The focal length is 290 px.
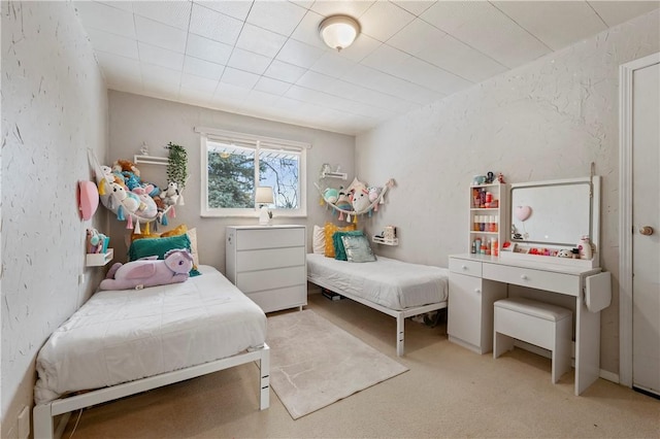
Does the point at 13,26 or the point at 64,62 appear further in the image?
the point at 64,62

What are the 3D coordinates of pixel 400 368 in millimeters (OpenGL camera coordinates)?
(532, -1122, -2168)

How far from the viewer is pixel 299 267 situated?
137 inches

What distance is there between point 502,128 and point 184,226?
11.2ft

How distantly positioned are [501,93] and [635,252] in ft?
5.43

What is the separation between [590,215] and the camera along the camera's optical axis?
2.14 metres

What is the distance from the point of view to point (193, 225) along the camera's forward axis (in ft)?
11.1

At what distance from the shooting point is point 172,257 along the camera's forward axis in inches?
95.3

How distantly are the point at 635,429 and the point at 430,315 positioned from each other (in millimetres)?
1619

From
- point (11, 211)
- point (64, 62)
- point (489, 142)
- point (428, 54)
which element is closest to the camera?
point (11, 211)

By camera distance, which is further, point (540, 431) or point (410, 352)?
point (410, 352)

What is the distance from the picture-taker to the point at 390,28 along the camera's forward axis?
2.02 meters

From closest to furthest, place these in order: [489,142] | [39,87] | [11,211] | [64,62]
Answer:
[11,211], [39,87], [64,62], [489,142]

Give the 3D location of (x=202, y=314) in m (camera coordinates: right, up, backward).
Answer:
(-0.73, -0.55, -1.66)

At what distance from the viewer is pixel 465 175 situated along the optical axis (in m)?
3.01

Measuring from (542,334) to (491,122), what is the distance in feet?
6.24

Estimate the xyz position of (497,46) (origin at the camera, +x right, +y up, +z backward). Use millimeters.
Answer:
(1302, 1342, -2238)

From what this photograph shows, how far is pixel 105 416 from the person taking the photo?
1626mm

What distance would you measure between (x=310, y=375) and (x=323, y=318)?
1.12 m

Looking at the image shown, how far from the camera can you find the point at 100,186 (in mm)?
2342

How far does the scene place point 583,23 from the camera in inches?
77.6

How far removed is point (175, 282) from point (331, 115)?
2650 millimetres
